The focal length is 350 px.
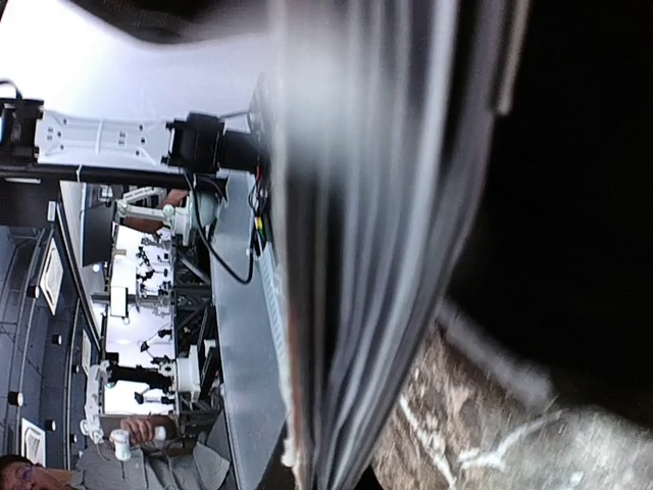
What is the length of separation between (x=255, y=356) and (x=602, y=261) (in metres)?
0.477

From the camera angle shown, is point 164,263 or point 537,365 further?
point 164,263

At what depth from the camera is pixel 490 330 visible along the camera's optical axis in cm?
15.4

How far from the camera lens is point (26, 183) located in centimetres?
71.8

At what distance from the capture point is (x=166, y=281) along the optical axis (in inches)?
142.51

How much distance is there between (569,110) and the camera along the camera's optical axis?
0.380ft

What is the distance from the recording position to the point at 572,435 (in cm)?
10.4

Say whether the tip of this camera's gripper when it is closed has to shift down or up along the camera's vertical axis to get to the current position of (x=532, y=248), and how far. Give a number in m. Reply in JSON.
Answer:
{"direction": "up", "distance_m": 0.051}

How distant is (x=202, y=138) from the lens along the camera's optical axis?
440 millimetres

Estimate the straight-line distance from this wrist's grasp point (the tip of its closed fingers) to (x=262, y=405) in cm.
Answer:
41.7

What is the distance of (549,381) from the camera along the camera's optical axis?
0.120 meters

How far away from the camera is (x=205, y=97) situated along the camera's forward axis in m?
0.585

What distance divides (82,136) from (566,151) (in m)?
0.492

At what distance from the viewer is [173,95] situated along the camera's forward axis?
55.8 cm

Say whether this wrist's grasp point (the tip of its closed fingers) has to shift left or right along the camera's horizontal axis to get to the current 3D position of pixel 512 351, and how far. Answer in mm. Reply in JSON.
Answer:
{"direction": "right", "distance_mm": 91}

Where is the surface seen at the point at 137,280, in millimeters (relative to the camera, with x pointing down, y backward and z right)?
(383, -3501, -1982)

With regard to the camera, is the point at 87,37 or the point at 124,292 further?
the point at 124,292

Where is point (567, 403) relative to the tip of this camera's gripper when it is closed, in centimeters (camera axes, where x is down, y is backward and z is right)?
(1.4, -1.6, 10.4)

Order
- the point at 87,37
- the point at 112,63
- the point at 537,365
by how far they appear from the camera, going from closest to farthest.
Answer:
the point at 537,365 → the point at 87,37 → the point at 112,63

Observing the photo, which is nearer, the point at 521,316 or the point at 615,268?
the point at 615,268

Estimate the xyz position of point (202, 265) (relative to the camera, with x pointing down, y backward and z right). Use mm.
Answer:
(234, -3848, -1307)

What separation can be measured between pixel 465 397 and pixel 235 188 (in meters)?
0.630

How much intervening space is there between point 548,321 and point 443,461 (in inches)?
4.15

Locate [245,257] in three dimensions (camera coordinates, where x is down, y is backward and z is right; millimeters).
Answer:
(21, -582, -121)

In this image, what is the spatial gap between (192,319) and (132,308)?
67.4cm

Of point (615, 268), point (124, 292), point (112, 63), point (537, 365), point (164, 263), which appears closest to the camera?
point (615, 268)

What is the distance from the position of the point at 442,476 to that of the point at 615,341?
12.7 centimetres
